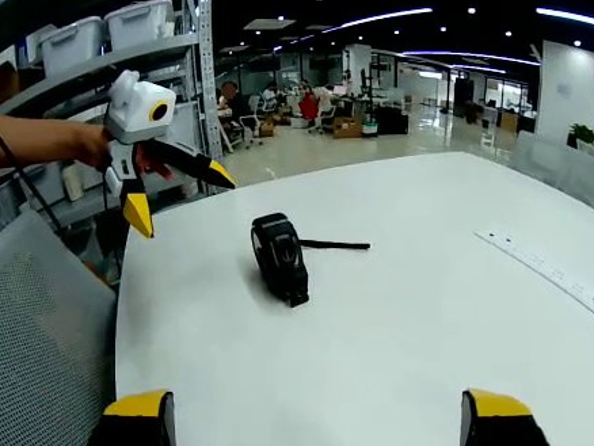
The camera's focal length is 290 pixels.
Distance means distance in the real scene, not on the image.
(1) Checking: how far is the point at <495, 87> from the point at <539, 279>?
Solution: They're about 668 centimetres apart.
(2) What distance is the point at <495, 87> from the camera at?
Solution: It's roughly 470 centimetres from the lens.
(3) Is the point at <513, 373> less than 10 centimetres from the camera? (yes/no)
Solution: no
